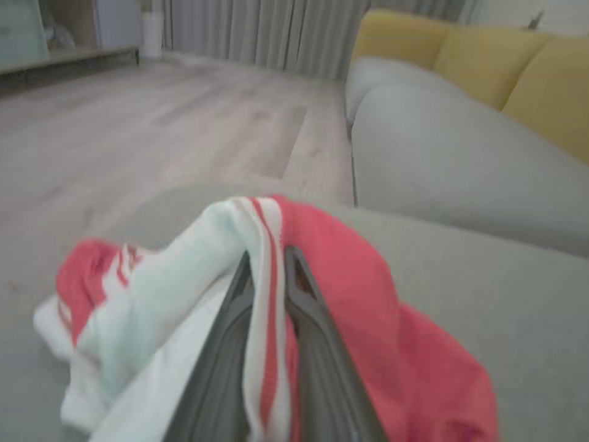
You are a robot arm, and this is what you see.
Depth to the surface at (464, 314), please.
[A] 0.14 m
[B] 0.24 m
[C] 0.08 m
[D] 0.04 m
Answer:
B
How far does the surface at (305, 96) lie from the point of view of this shot?
[A] 2.46 m
[B] 1.36 m
Answer:
A
Which is at less depth: the surface at (95, 123) or the surface at (52, 259)?
[A] the surface at (95, 123)
[B] the surface at (52, 259)
Answer:
B
The surface at (394, 73) vs the surface at (548, 335), which is nearer the lens?
[A] the surface at (394, 73)
[B] the surface at (548, 335)
Answer:
B
